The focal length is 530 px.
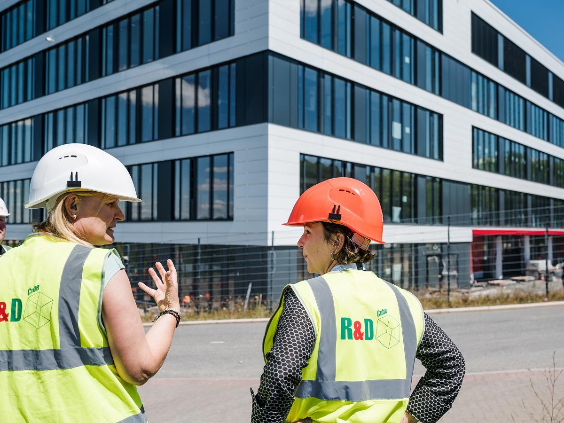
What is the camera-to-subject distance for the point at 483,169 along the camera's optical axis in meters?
29.5

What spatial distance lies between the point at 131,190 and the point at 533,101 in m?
38.2

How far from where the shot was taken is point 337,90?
20073 millimetres

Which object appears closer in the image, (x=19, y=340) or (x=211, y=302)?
(x=19, y=340)

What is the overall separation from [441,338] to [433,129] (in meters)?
24.7

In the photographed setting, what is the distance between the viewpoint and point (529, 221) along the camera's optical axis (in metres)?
34.0

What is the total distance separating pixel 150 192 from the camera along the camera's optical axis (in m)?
21.2

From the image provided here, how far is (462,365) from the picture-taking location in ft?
7.64

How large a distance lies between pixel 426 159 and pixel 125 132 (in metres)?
13.6

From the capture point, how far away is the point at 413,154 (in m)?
24.1

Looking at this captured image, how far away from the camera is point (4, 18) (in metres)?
29.5

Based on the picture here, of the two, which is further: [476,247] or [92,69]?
[476,247]

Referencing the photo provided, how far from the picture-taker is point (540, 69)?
37015 mm

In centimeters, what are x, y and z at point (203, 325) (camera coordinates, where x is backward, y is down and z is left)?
(-1377, 295, 203)

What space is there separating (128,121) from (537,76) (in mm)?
28558

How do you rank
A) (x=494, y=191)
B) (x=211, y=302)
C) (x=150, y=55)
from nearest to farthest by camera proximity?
(x=211, y=302)
(x=150, y=55)
(x=494, y=191)

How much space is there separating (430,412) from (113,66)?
2292cm

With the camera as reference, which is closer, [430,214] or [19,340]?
[19,340]

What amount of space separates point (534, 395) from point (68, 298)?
6.22 metres

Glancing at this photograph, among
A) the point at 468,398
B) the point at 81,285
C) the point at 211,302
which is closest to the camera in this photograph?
the point at 81,285

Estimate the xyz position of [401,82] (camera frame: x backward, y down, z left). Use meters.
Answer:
(-23.35, -5.64, -5.23)

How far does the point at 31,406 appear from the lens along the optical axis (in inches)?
75.9

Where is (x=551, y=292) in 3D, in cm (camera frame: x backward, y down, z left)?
(-1623, 245, -818)
